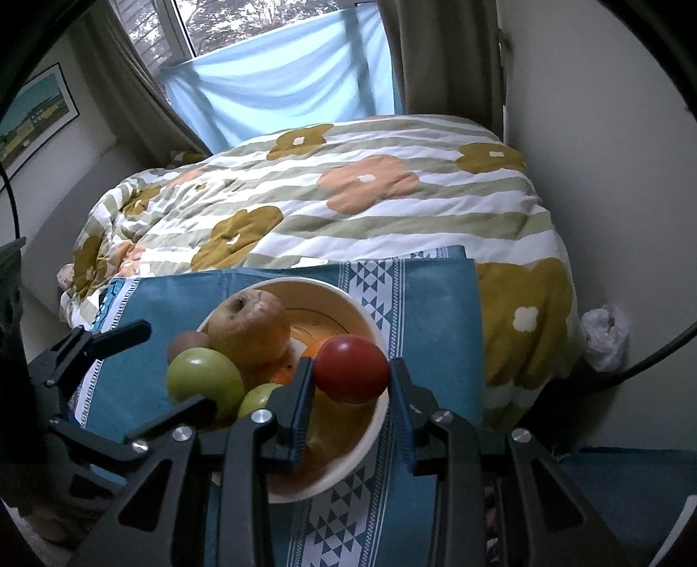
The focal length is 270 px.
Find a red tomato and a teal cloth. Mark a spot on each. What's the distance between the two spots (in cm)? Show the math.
Red tomato: at (352, 370), depth ~ 10.8 cm
Teal cloth: at (376, 516), depth ~ 15.2 cm
Difference across the image ~ 13.7 cm
Depth difference = 15.2 - 10.8 = 4.4 cm
Distance = sqrt(difference across the image**2 + depth difference**2) = sqrt(13.7**2 + 4.4**2) = 14.4 cm
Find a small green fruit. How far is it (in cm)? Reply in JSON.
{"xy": [197, 370], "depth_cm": 14.4}
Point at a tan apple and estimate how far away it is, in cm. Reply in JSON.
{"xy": [248, 327], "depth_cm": 19.1}
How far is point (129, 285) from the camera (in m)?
0.388
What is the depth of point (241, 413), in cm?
14.8
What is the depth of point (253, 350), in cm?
19.4
